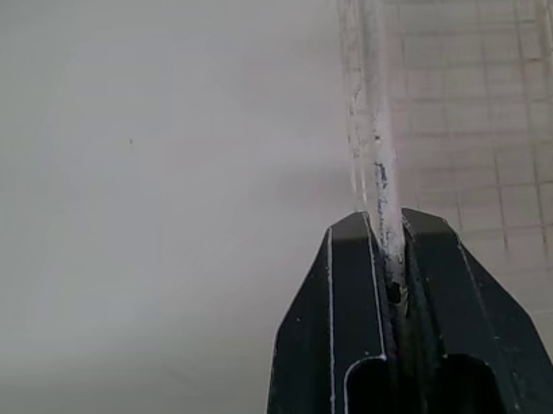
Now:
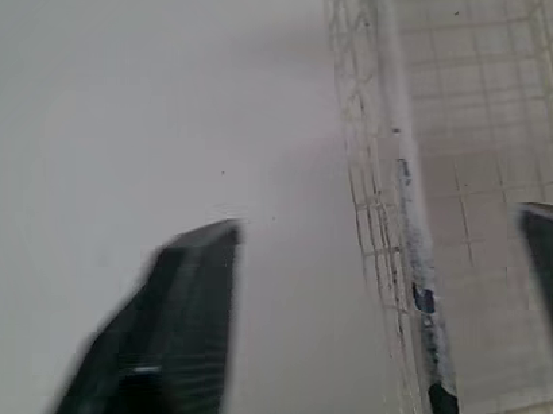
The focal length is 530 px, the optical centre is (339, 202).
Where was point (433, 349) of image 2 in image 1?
on the gripper
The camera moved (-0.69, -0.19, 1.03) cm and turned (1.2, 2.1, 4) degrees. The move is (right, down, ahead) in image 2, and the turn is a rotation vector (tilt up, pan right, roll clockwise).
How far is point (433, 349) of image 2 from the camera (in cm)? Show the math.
In image 1: it moves with the camera, so can't triangulate
Depth ~ 7.0 cm
